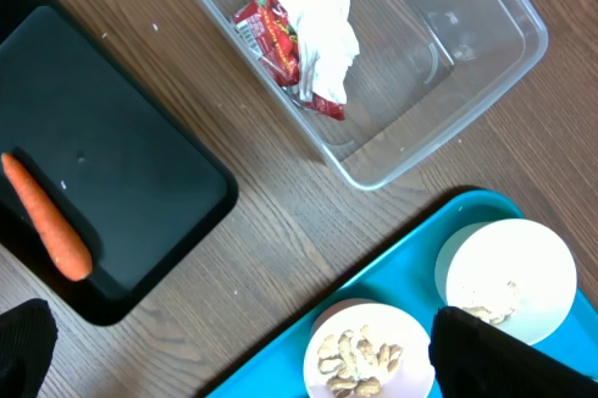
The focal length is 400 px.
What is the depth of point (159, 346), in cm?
40.0
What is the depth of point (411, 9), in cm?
38.0
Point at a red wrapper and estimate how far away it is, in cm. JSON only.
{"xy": [265, 29], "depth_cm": 34.9}
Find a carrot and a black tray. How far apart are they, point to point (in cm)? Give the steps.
Carrot: at (70, 255), depth ≈ 36.4 cm
Black tray: at (29, 94), depth ≈ 37.0 cm
Offset across the image ≈ 15.6 cm
Depth offset = 37.0 − 36.4 = 0.6 cm
Total distance = √(offset across the image² + depth offset²) = √(15.6² + 0.6²) = 15.6 cm
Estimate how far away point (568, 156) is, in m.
0.40
